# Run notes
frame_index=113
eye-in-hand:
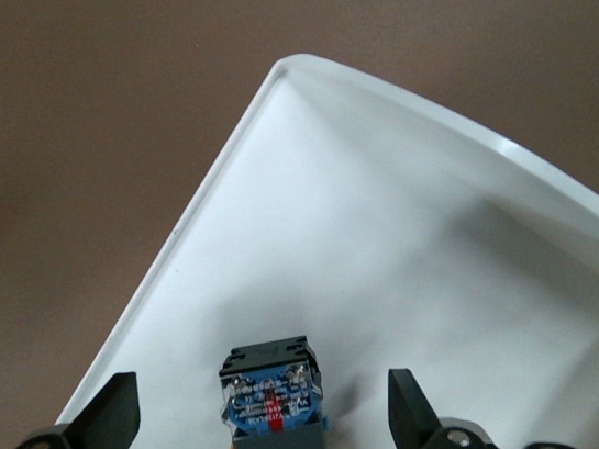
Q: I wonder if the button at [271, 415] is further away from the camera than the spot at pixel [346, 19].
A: no
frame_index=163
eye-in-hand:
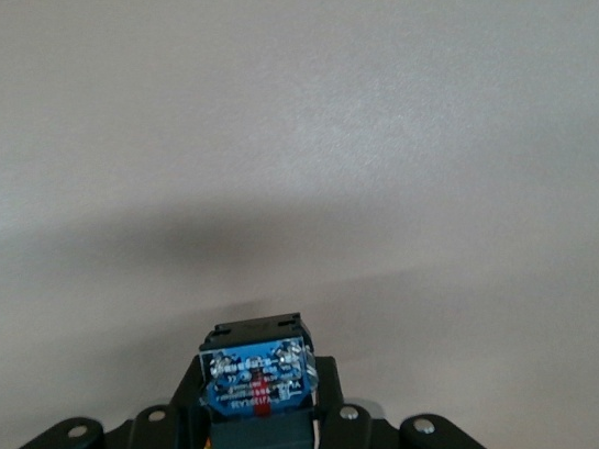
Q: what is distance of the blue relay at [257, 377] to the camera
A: Relative to the camera, the blue relay at [257, 377] sits at a depth of 13.3 cm.
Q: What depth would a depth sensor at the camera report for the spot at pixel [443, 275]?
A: The range from the camera to the spot at pixel [443, 275] is 20.5 cm.
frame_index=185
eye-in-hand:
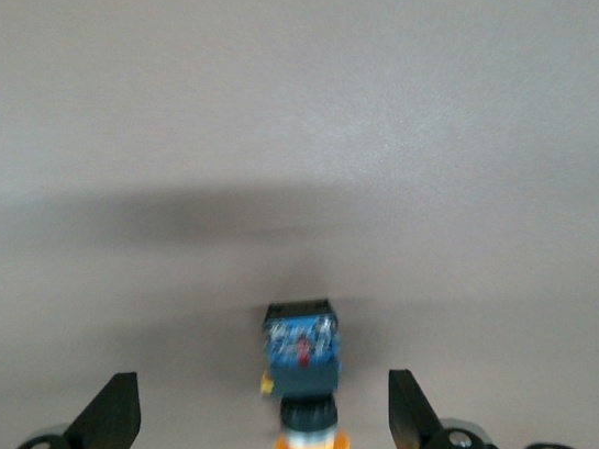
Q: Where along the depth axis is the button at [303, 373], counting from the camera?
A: The distance from the camera to the button at [303, 373] is 19.7 cm.
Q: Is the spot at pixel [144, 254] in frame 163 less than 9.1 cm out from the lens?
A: no
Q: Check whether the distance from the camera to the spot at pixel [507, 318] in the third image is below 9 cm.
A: no
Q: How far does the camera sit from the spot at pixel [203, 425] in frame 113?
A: The spot at pixel [203, 425] in frame 113 sits 18.2 cm from the camera.
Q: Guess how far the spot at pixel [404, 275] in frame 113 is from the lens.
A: The camera's distance to the spot at pixel [404, 275] in frame 113 comes out to 17.7 cm.
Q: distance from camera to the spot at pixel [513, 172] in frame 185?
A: The picture puts the spot at pixel [513, 172] in frame 185 at a depth of 21.5 cm.
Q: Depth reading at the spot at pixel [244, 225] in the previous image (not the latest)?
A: The spot at pixel [244, 225] in the previous image (not the latest) sits 19.8 cm from the camera.
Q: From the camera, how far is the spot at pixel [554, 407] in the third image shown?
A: Judging by eye, the spot at pixel [554, 407] in the third image shown is 23.4 cm from the camera.
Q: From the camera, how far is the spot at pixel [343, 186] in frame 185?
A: Looking through the camera, the spot at pixel [343, 186] in frame 185 is about 21.4 cm away.
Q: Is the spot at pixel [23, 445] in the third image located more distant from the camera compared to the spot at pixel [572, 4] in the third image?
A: no
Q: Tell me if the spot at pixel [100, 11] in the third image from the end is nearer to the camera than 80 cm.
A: yes
